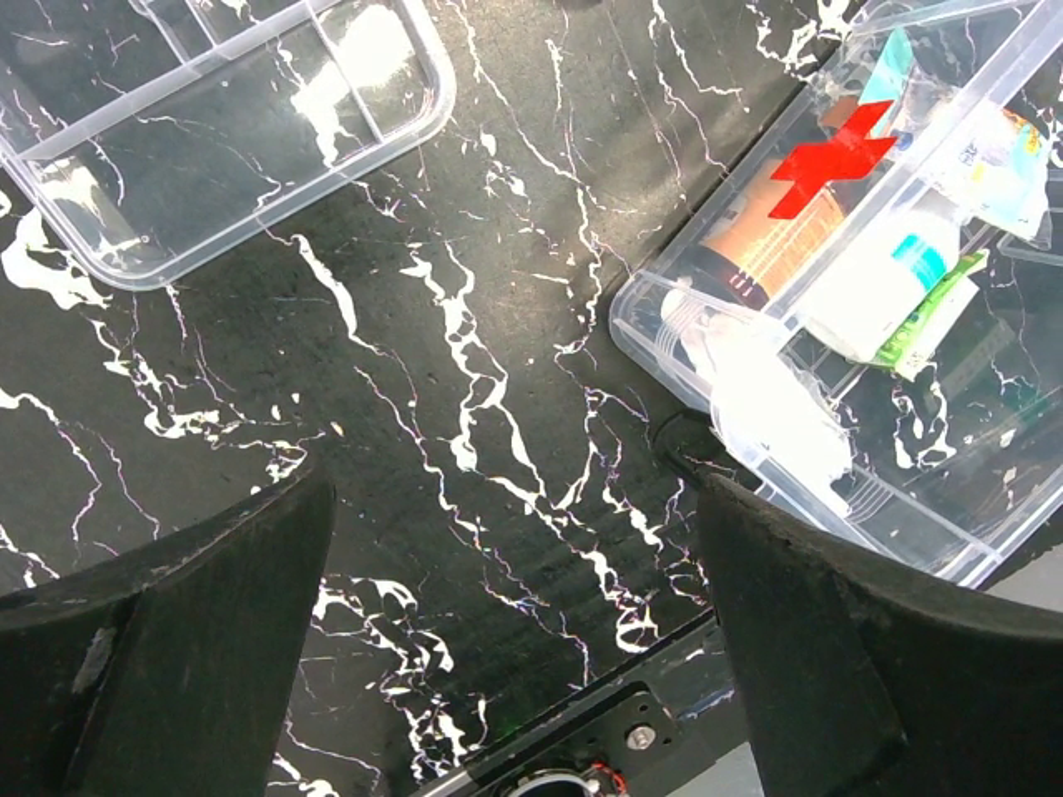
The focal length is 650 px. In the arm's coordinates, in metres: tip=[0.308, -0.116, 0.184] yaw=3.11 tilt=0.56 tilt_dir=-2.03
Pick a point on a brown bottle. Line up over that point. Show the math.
Brown bottle: pixel (756, 249)
Spot straight below the gripper: (426, 318)
Error right in the image ≈ 0.122 m
Error up in the image ≈ 0.037 m
Image right, in the arm's axes = (cos(yaw), sin(yaw)) = (cos(3.11), sin(3.11)) = (-1.000, 0.032)
Image up, in the arm's axes = (-sin(yaw), cos(yaw)) = (-0.032, -1.000)
Move = error right * image right + error up * image up = 0.122 * (-1.000, 0.032) + 0.037 * (-0.032, -1.000) = (-0.123, -0.033) m
New position = tip + move = (0.308, -0.116) + (-0.123, -0.033) = (0.185, -0.149) m
Distance to move = sqrt((-0.123)^2 + (-0.033)^2) = 0.127 m
Lined up to begin with (within 0.02 m)? 0.127 >= 0.02, so no
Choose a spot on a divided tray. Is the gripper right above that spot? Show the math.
Divided tray: pixel (216, 118)
Spot straight below the gripper: (426, 318)
Error right in the image ≈ -0.078 m
Error up in the image ≈ 0.086 m
Image right, in the arm's axes = (cos(yaw), sin(yaw)) = (cos(3.11), sin(3.11)) = (-1.000, 0.032)
Image up, in the arm's axes = (-sin(yaw), cos(yaw)) = (-0.032, -1.000)
Move = error right * image right + error up * image up = -0.078 * (-1.000, 0.032) + 0.086 * (-0.032, -1.000) = (0.075, -0.088) m
New position = tip + move = (0.308, -0.116) + (0.075, -0.088) = (0.383, -0.204) m
Distance to move = sqrt(0.075^2 + (-0.088)^2) = 0.116 m
Lined up (within 0.02 m)? 0.116 >= 0.02, so no
